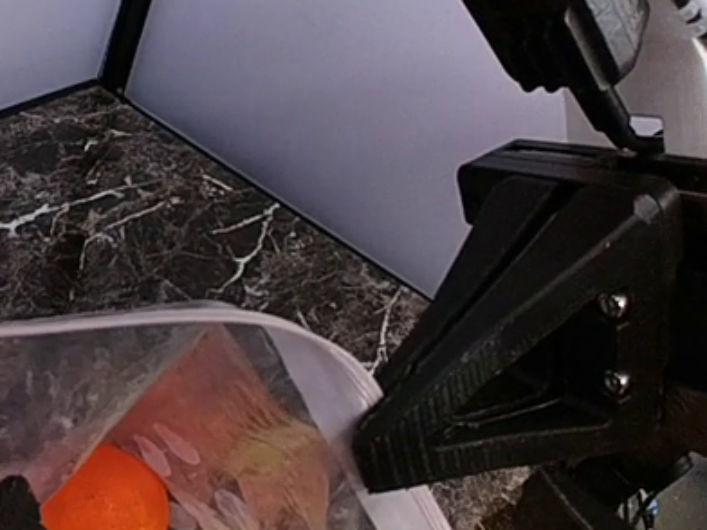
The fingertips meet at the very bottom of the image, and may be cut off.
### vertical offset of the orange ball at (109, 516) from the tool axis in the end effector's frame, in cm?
Shift 16.9 cm down.

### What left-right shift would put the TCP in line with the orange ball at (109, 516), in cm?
From here, 8.1 cm to the left.

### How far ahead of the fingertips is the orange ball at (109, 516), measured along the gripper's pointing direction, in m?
0.115 m forward.

